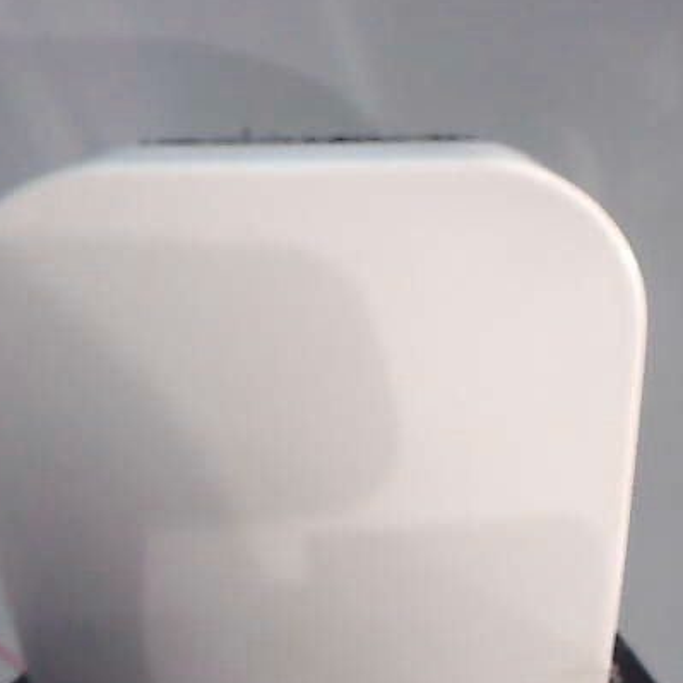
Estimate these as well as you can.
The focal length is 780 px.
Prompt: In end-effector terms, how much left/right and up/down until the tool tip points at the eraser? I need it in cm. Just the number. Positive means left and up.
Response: (+0.2, +3.3)

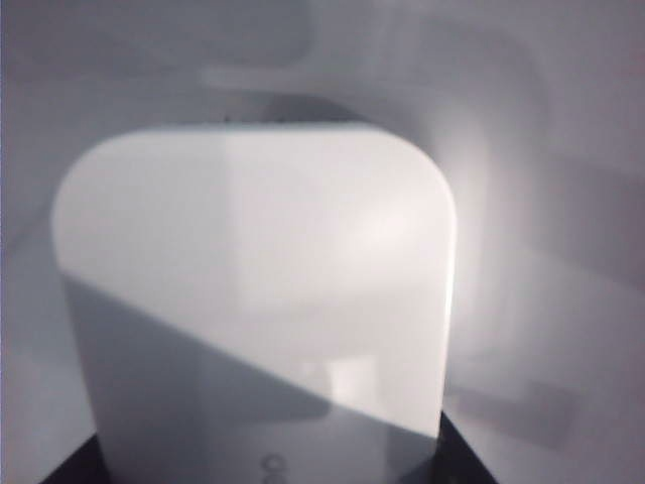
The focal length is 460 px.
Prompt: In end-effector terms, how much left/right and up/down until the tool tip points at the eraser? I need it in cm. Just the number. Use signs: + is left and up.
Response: (+0.5, +3.0)

